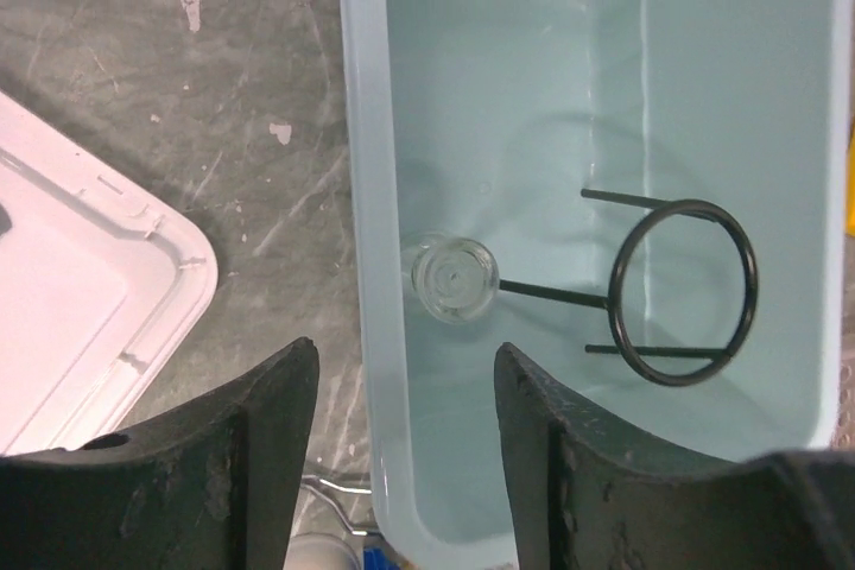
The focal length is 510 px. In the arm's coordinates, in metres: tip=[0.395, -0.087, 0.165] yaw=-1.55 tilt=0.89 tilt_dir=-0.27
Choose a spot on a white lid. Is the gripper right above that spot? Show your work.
White lid: pixel (69, 297)
Going straight down, the gripper lands at: (392, 341)
Offset right in the image ≈ -0.130 m
Offset up in the image ≈ 0.007 m
Image right, in the arm's axes = (cos(yaw), sin(yaw)) = (cos(-1.55), sin(-1.55)) = (0.021, -1.000)
Image up, in the arm's axes = (-sin(yaw), cos(yaw)) = (1.000, 0.021)
Move = offset right × image right + offset up × image up = -0.130 × (0.021, -1.000) + 0.007 × (1.000, 0.021) = (0.004, 0.130) m
New position = tip + move = (0.395, -0.087) + (0.004, 0.130) = (0.399, 0.043) m
Distance to move = √(0.004² + 0.130²) = 0.130 m
Lined up (within 0.02 m)? 0.130 ≥ 0.02, so no
